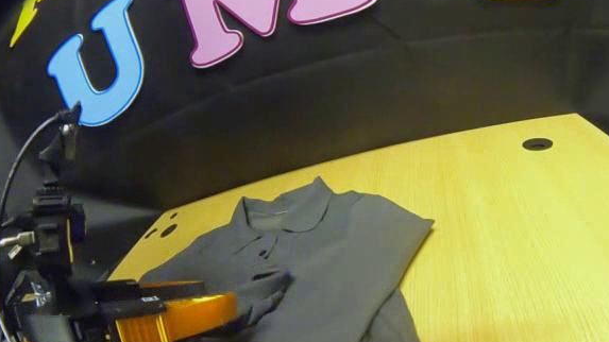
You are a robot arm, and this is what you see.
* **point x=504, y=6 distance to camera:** 44 centimeters
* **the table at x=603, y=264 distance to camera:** 20 centimeters
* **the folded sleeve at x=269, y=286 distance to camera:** 37 centimeters
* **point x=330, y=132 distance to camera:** 70 centimeters
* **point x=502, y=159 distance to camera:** 47 centimeters
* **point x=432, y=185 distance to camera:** 48 centimeters
